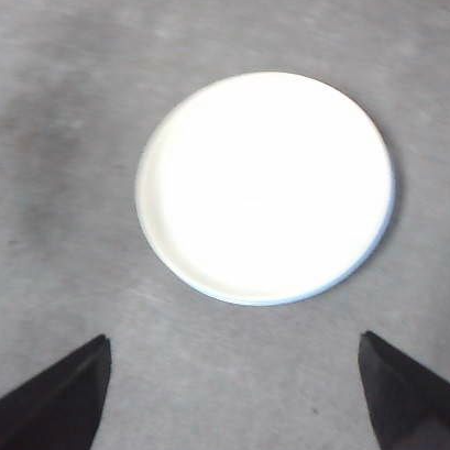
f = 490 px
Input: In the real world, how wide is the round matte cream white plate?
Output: Around 205 mm across.
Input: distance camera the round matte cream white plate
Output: About 431 mm.
